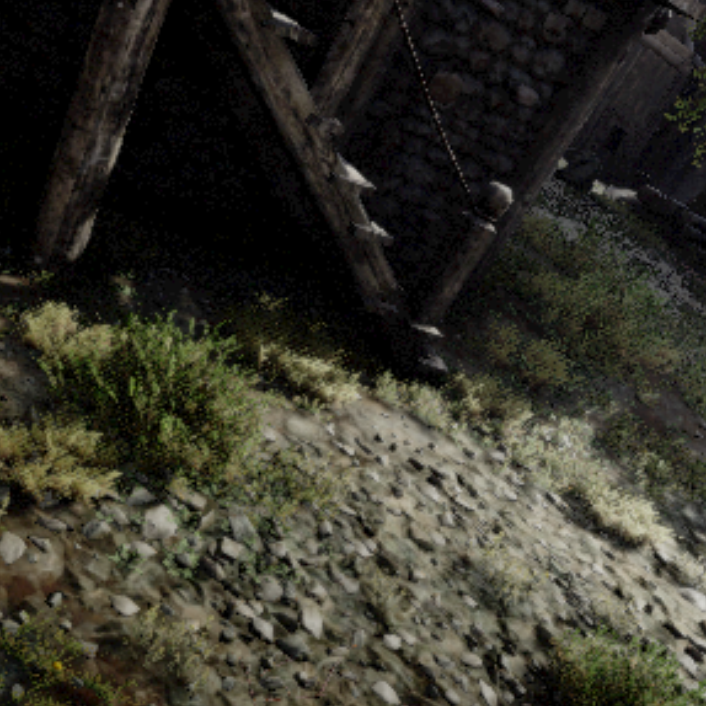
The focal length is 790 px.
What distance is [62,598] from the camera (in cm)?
337

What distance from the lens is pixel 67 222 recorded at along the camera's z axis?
5883mm

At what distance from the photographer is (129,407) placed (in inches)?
188

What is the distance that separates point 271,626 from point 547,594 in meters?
2.60

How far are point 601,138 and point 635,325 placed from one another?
31.4 m

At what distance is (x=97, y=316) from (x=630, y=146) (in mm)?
38051

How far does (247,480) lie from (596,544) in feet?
11.1

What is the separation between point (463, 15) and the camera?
872cm

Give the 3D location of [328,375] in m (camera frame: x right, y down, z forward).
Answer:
(-0.24, 0.22, 6.72)

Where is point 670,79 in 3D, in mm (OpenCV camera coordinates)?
(13036, -11227, 39406)

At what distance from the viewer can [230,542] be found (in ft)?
14.2

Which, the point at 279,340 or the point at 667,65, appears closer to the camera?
the point at 279,340

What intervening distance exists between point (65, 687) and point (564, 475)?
19.1 ft

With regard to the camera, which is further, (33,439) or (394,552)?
(394,552)

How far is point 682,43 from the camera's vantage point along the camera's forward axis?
131ft

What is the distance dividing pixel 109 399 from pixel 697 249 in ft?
79.5

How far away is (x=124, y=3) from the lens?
5.42m

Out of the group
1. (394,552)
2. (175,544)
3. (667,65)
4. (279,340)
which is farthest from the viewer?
(667,65)

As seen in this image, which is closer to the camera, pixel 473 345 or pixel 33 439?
pixel 33 439

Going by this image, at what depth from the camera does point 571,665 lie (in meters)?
5.00

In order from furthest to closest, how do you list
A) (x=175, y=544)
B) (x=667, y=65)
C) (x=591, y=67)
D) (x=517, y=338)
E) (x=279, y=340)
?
(x=667, y=65) > (x=517, y=338) > (x=591, y=67) > (x=279, y=340) > (x=175, y=544)

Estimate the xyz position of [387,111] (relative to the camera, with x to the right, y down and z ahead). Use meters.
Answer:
(0.26, -2.43, 8.91)

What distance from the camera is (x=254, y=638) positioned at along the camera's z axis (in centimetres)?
379
